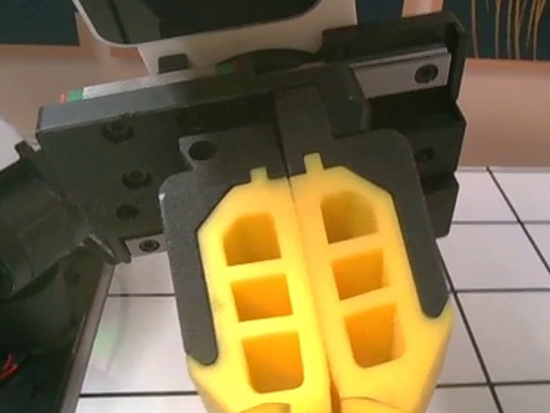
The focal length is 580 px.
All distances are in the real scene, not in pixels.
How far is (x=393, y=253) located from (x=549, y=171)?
64.0 cm

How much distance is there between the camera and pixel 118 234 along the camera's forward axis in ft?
0.511

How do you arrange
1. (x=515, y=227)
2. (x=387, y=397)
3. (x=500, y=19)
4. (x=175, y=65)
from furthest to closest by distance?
(x=500, y=19)
(x=515, y=227)
(x=175, y=65)
(x=387, y=397)

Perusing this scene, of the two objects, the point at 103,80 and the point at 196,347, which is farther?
the point at 103,80

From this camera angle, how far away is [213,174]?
12.2cm

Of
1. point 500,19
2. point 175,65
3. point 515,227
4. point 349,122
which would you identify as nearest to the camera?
point 349,122

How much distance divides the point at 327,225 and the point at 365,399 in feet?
0.127

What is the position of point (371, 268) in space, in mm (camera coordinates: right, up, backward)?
(19, -12, -115)

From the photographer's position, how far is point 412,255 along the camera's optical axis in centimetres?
11.2

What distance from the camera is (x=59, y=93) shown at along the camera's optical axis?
2.212ft

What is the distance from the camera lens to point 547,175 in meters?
0.665

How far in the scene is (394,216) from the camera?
0.115 metres

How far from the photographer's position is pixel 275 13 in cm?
11.2

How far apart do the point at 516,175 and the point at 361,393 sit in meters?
0.624

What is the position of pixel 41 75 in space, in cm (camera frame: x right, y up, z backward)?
(-25.9, 14.6, -66.1)

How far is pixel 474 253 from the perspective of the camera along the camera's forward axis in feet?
1.792

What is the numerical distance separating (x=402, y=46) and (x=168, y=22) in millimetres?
61

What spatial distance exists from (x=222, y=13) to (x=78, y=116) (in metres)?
0.042

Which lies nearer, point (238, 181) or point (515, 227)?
point (238, 181)

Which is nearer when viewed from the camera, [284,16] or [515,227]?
[284,16]

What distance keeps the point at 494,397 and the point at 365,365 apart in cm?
34.6

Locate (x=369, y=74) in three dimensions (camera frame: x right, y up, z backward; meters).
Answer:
(0.023, 0.032, -0.142)

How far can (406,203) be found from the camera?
0.116m
